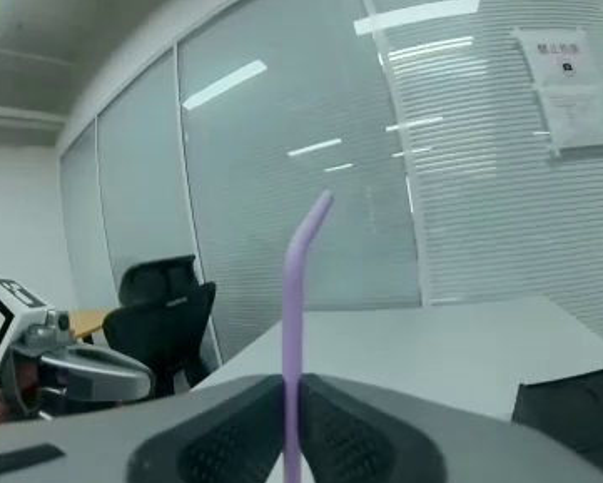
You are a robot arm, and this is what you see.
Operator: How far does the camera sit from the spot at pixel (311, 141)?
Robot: roughly 39.1 in
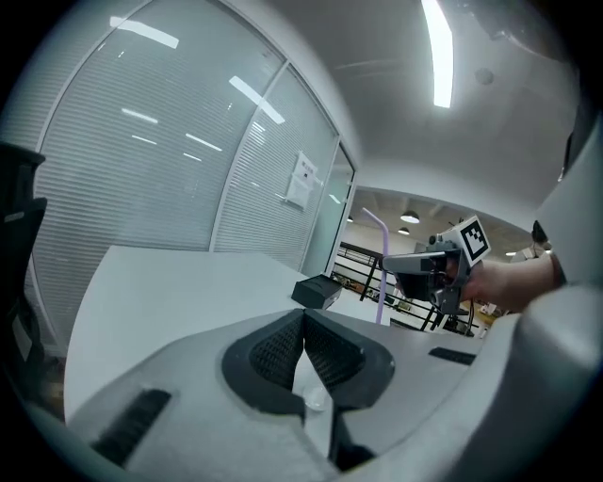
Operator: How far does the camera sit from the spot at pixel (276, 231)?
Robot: roughly 49.0 in
